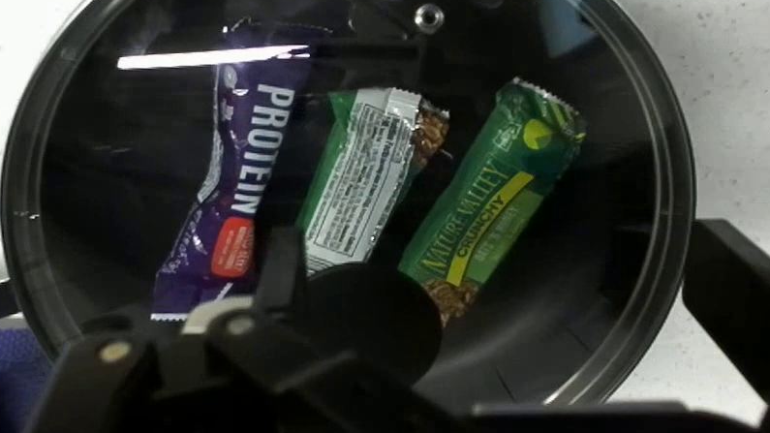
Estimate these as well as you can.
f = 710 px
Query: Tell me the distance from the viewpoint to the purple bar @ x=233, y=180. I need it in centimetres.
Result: Around 30.7 centimetres.
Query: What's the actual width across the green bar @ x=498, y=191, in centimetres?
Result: Around 4.0 centimetres, I'd say.
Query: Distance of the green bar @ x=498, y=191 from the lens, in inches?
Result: Its depth is about 12.6 inches.
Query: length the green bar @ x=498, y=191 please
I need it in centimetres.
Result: 10.4 centimetres.
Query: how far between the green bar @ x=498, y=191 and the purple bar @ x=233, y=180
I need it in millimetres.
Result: About 118 millimetres.
